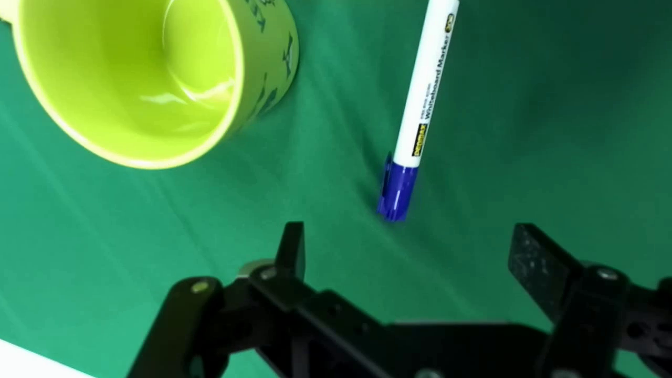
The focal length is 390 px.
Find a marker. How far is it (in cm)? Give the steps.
Position in the image: (422, 100)
Edges: (405, 106), (432, 113)
Span in the image = sqrt((432 - 405)**2 + (113 - 106)**2) = 28 px
Actual span ~ 1.5 cm
Distance from the camera = focal length * actual span / span in the image = 390 * 1.5 / 28 = 20.9 cm
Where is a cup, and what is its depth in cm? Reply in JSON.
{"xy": [268, 69], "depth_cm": 16.1}
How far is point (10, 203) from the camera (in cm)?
28.5
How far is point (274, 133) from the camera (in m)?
0.241
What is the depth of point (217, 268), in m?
0.285
